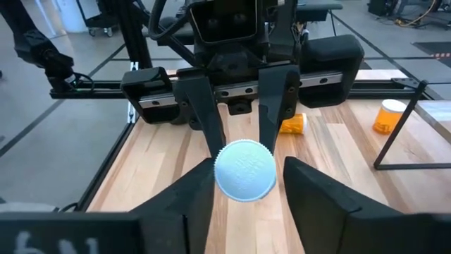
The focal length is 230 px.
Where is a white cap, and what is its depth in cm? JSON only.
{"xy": [243, 169], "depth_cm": 9.6}
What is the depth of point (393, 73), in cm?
71.6
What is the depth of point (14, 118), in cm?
196.2
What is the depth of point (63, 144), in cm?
169.1
